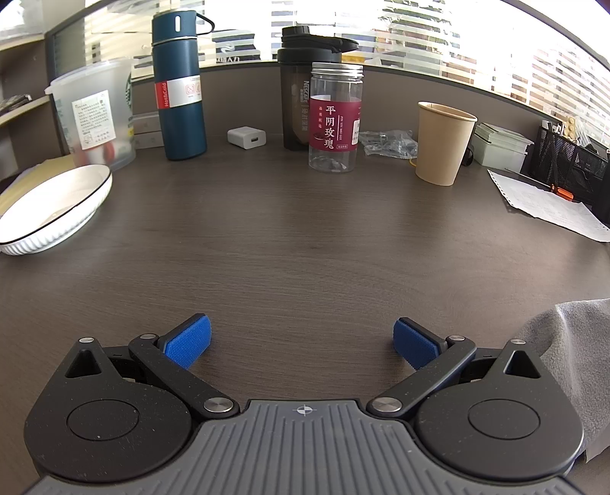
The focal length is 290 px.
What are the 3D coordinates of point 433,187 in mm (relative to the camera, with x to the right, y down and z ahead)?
(156, -83, 318)

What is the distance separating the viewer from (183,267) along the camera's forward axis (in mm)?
200

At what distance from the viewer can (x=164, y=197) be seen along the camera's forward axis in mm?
290

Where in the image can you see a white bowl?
[50, 209]

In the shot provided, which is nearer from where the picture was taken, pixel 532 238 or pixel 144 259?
pixel 144 259

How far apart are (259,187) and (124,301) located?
18.6 cm

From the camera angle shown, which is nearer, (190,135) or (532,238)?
(532,238)

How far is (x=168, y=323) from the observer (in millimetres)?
159

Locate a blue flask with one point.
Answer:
(179, 84)

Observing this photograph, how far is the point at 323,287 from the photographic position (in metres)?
0.187

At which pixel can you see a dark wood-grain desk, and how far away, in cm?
(305,244), 22.4 cm

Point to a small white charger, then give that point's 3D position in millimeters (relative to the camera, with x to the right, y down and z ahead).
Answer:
(247, 137), at (-87, -176, 396)

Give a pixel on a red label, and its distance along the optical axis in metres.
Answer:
(336, 118), 0.292 metres

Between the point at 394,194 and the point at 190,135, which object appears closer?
the point at 394,194

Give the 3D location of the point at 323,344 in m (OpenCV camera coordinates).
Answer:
(0.010, 0.049, 0.153)

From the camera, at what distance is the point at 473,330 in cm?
15.6

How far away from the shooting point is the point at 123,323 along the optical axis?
0.156m

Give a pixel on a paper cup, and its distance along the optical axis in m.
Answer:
(442, 143), 0.289 m

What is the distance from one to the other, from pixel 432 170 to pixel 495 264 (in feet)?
0.522

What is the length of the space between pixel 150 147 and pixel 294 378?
487mm

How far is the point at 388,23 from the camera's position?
338 millimetres

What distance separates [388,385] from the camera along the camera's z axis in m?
0.132

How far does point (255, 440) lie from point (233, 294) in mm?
138
